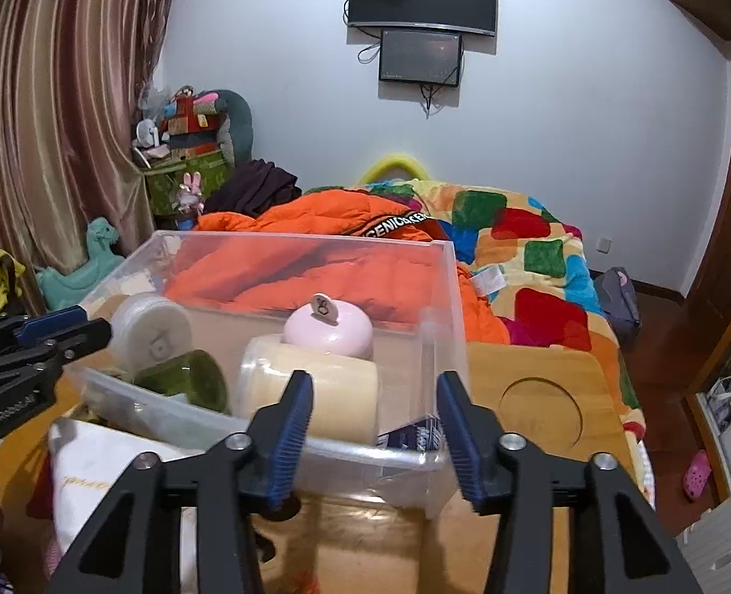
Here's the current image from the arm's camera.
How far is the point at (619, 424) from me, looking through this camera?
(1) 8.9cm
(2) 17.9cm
2

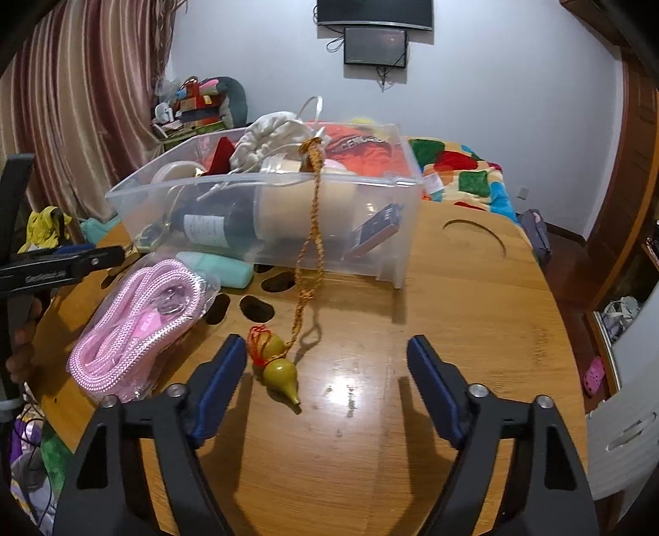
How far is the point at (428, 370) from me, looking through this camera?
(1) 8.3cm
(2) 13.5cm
1

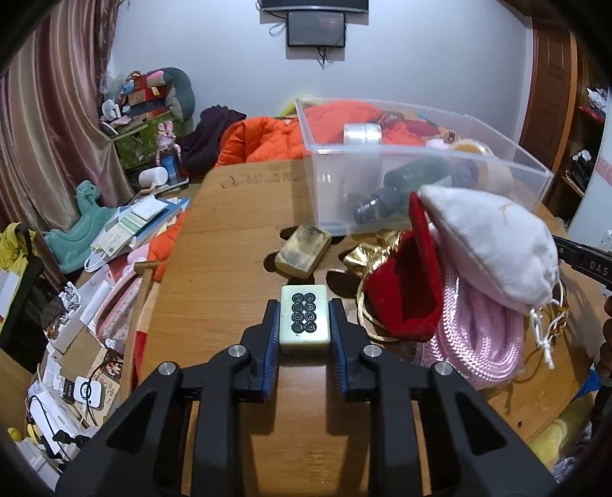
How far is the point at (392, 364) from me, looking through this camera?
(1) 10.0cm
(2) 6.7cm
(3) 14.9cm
2

